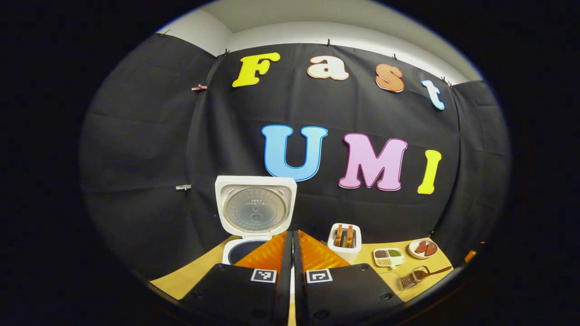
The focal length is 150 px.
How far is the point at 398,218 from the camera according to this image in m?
0.582

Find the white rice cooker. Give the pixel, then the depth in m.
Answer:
[242, 249], 0.392 m

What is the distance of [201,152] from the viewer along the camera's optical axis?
0.796 metres

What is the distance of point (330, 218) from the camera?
680mm

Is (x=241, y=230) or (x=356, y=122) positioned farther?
(x=356, y=122)

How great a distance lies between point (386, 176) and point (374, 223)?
11.60 inches

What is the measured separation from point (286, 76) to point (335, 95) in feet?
1.039

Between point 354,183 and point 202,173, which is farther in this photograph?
point 202,173

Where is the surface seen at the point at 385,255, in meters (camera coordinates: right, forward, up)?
(0.445, 0.439, -0.473)

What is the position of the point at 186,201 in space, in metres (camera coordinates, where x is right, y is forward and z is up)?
(-0.679, 0.750, -0.266)

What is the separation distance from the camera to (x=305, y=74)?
668mm

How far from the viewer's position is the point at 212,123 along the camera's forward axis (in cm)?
77.4

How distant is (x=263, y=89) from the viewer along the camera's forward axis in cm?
72.8

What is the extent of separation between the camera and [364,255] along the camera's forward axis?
1.596 feet

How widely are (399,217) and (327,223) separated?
42.1 centimetres

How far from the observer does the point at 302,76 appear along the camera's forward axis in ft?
2.208

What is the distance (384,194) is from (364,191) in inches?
4.62

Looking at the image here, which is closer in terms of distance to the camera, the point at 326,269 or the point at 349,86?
the point at 326,269
